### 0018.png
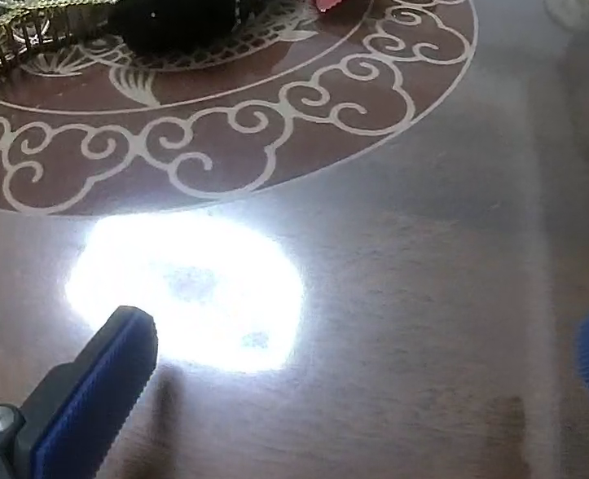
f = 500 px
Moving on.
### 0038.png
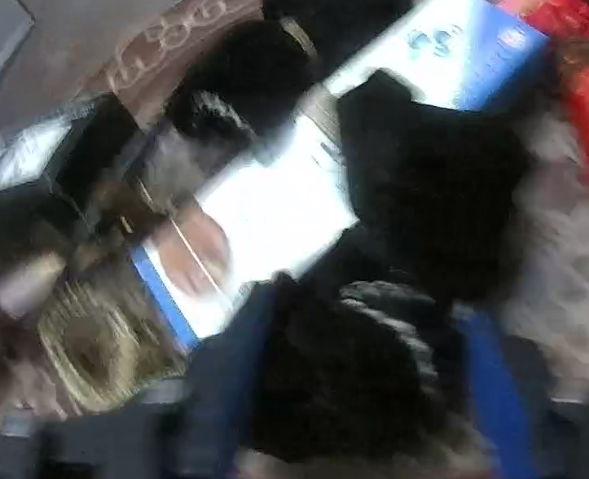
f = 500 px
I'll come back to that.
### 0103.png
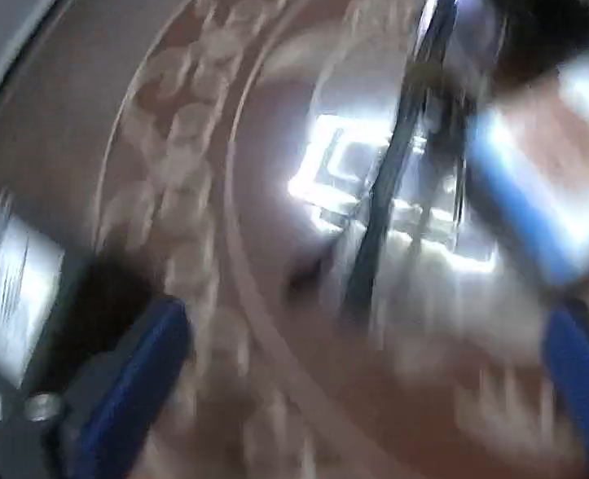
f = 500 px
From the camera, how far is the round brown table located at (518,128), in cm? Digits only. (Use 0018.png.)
18.3
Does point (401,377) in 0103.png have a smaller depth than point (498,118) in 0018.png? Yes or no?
Yes
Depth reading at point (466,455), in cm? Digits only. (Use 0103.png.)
11.8
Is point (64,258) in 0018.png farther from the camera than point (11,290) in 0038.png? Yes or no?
No
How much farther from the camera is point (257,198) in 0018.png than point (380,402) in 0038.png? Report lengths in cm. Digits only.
6.1
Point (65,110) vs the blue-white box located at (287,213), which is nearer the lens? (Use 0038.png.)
blue-white box located at (287,213)
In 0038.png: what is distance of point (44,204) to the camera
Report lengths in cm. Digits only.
17.0
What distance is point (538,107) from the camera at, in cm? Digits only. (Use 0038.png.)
14.4
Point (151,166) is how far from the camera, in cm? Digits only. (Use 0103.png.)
18.4
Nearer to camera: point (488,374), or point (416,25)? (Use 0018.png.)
point (488,374)
